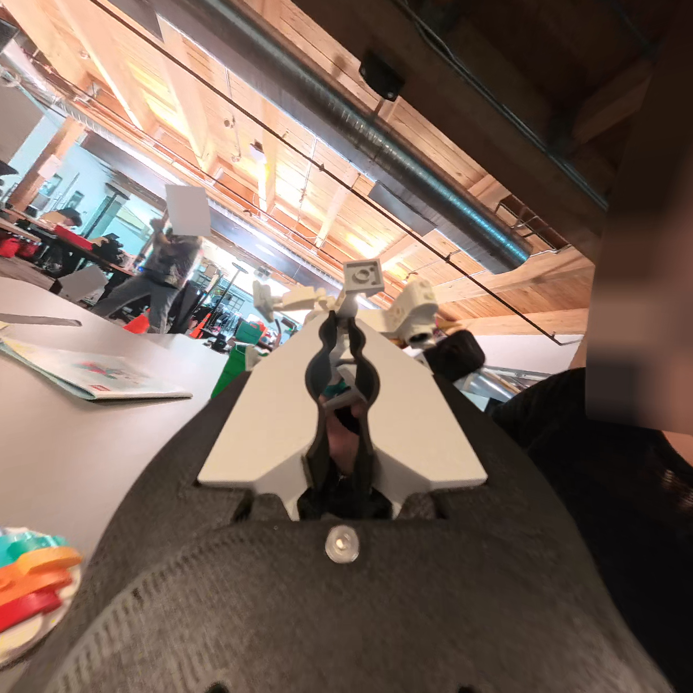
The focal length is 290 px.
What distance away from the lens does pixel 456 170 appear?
3046mm

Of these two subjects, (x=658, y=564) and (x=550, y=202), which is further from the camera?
(x=550, y=202)

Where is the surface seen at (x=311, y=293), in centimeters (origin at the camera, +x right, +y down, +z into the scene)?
(-1.7, -2.7, 14.6)

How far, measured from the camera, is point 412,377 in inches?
3.71

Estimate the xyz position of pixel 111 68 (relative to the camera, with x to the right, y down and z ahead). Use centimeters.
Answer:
(-321.7, -380.5, 397.8)

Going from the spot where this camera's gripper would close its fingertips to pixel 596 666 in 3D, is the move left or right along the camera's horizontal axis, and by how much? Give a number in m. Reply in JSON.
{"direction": "right", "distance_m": 0.033}

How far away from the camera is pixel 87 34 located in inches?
139.26

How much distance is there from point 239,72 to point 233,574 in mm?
3171

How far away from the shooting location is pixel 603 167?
224.8 cm

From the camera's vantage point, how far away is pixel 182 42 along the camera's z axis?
318.7cm

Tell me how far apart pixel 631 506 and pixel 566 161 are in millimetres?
2798

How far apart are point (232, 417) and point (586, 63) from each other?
296.4cm

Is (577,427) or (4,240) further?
(4,240)

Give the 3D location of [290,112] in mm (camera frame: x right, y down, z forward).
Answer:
(-452, -1893, 2355)

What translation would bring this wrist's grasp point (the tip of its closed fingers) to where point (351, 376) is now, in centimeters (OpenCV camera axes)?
(0.3, 3.3, 2.1)

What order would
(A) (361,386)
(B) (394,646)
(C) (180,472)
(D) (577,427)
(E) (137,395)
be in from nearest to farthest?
(B) (394,646), (C) (180,472), (A) (361,386), (D) (577,427), (E) (137,395)

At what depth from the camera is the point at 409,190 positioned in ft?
8.128

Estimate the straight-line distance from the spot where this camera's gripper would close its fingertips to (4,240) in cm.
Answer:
647.4

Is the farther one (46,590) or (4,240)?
(4,240)

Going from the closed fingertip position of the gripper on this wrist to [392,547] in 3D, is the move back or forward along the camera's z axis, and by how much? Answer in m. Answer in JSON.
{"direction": "back", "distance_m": 0.102}

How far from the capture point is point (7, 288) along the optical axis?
0.471 m

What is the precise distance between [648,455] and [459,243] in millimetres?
2957

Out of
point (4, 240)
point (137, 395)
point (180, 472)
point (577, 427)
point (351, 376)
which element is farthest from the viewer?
point (4, 240)

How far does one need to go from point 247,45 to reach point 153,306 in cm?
212.6

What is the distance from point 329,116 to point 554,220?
197.8 centimetres

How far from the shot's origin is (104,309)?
7.996 ft

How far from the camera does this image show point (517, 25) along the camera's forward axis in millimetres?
1831
